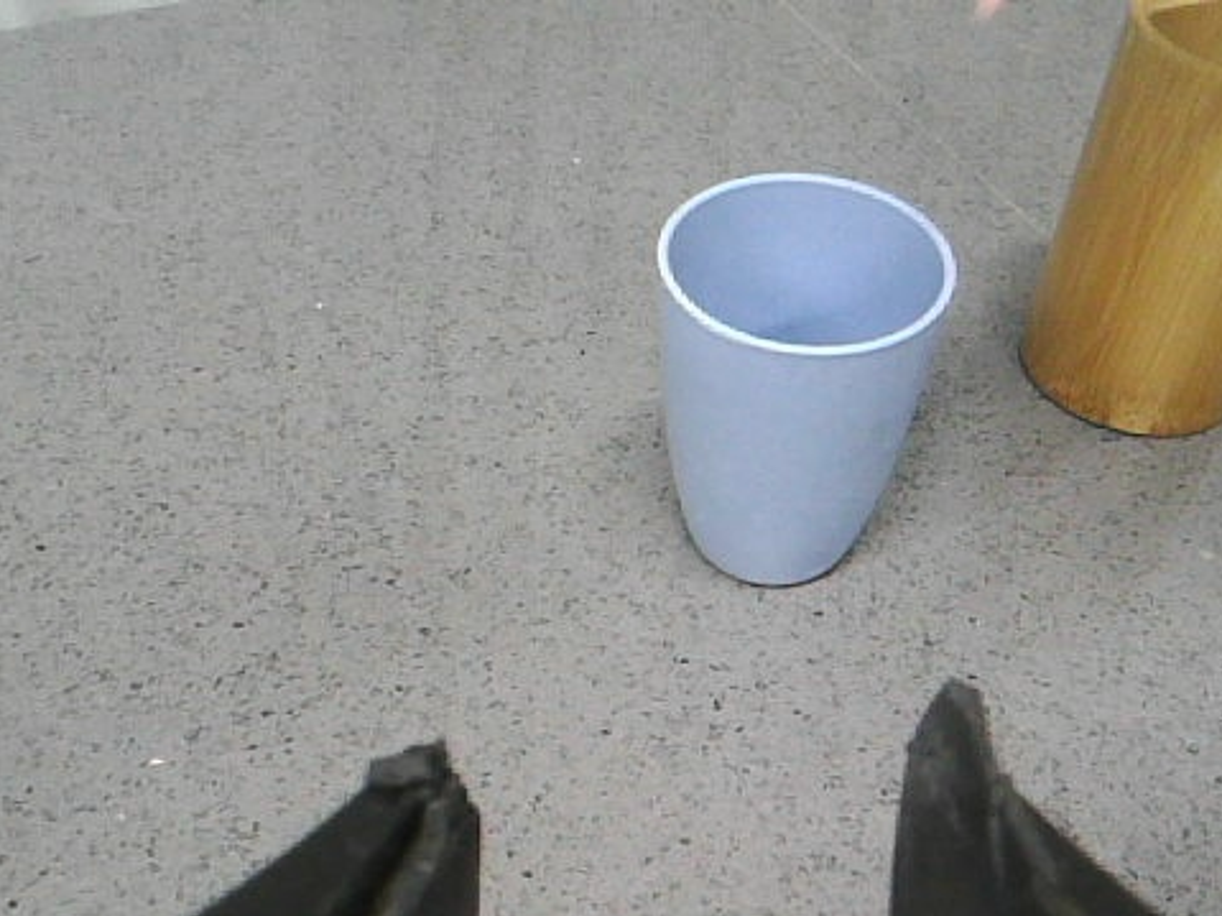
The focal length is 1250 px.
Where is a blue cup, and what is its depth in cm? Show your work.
Position in the image: (807, 281)
Endpoints: (807, 174), (807, 580)
Size in the image = 580 − 174 = 406 px
Actual size ≈ 11.9 cm
Distance from the camera = focal length × actual size / size in the image = 1250 × 11.9 / 406 = 36.6 cm
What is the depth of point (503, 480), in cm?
41.6
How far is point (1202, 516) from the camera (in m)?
0.421
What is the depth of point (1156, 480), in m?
0.431
